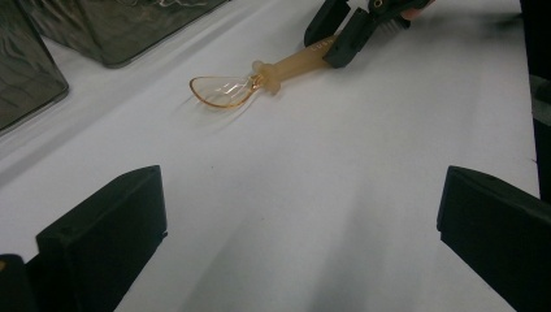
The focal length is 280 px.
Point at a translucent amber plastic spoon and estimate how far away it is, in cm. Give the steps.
Pixel: (224, 92)
Opposite edges: (197, 98), (323, 59)
Apparent size = sqrt((323 - 197)^2 + (98 - 59)^2) = 132 px
Real size ≈ 9.2 cm
Distance = focal length * real size / apparent size = 280 * 9.2 / 132 = 19.5 cm
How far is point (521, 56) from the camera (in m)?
0.25
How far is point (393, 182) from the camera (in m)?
0.15
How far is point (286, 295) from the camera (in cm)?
11.4
